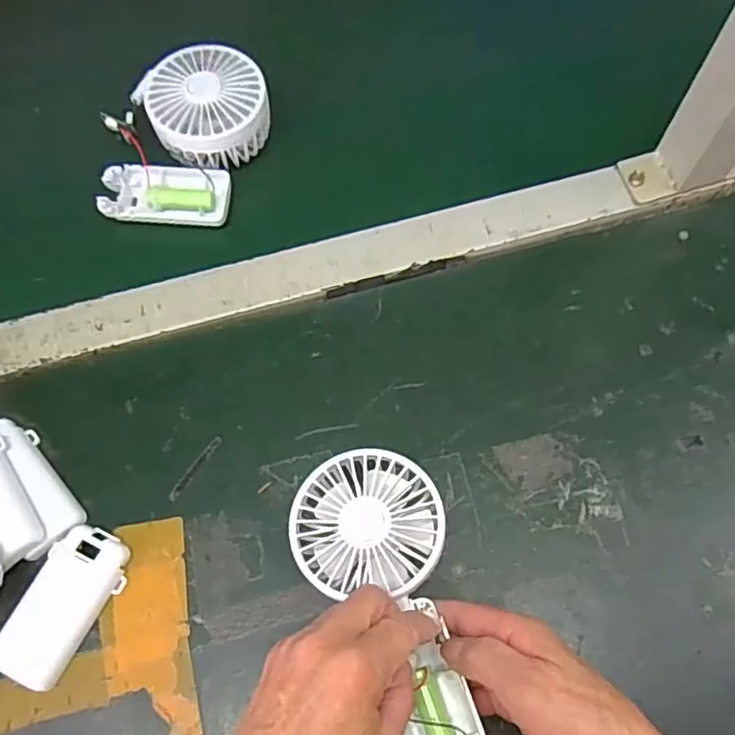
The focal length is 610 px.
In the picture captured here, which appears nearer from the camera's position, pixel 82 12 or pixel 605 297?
pixel 605 297

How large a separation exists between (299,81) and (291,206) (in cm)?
12.1

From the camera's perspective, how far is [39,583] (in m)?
0.354

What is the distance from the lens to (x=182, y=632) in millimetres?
348

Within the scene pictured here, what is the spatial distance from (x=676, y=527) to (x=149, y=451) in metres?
0.346

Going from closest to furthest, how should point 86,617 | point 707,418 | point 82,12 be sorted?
point 86,617
point 707,418
point 82,12

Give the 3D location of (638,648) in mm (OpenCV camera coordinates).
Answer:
(162, 169, 338)

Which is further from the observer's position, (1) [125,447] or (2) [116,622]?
(1) [125,447]

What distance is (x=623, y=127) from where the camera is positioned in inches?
24.61

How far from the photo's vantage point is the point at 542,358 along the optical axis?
0.429 metres

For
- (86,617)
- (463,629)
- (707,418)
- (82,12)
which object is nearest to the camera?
(463,629)

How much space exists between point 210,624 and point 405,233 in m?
0.302

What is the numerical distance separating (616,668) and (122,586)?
11.98 inches

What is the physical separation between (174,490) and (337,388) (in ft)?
0.419

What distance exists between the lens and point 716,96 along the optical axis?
42.4 cm

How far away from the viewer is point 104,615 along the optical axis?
0.353 metres

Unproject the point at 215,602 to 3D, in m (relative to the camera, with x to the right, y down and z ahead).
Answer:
(-0.094, 0.146, 0.357)

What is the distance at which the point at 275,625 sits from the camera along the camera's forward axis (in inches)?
13.77

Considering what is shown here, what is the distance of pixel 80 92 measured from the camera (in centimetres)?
60.2

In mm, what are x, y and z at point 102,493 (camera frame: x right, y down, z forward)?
(-173, 85, 393)

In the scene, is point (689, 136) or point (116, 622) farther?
point (689, 136)

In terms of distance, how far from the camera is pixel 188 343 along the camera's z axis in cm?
43.9

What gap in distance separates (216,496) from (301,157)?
1.489 ft
